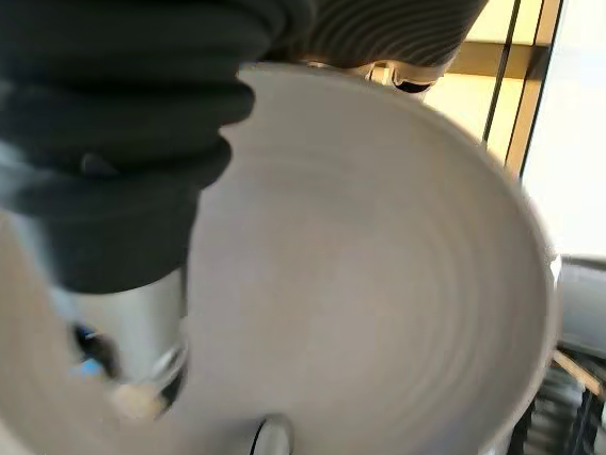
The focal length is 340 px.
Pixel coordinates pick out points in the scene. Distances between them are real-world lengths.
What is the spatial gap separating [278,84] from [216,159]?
4.3 centimetres

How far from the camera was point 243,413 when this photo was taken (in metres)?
0.154

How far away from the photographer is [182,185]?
0.062 metres

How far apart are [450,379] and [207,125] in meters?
0.144

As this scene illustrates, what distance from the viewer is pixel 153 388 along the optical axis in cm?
7.8

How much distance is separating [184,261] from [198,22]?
0.045 m

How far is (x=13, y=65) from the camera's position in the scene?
1.71 inches

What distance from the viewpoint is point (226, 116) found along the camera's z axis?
0.209ft

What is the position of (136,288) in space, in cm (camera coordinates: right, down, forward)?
(-3.3, 1.2, 6.5)

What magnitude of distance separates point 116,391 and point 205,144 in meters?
0.061

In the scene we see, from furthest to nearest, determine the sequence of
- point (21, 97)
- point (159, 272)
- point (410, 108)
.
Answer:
1. point (410, 108)
2. point (159, 272)
3. point (21, 97)

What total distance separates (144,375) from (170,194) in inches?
1.74

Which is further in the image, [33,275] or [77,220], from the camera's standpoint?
[33,275]

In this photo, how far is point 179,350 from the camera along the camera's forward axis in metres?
0.081

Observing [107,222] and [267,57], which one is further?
[267,57]

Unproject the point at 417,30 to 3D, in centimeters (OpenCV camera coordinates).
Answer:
(2.9, -5.1, 9.2)

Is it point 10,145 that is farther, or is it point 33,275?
point 33,275

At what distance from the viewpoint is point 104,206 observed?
54 millimetres

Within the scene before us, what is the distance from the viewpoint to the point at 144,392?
0.254 feet

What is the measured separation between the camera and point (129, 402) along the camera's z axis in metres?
0.079

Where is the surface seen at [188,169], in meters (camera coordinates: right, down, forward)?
(-0.021, -0.011, 0.062)

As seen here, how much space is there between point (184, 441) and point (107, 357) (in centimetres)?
11.1

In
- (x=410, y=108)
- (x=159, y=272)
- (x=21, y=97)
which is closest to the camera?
(x=21, y=97)
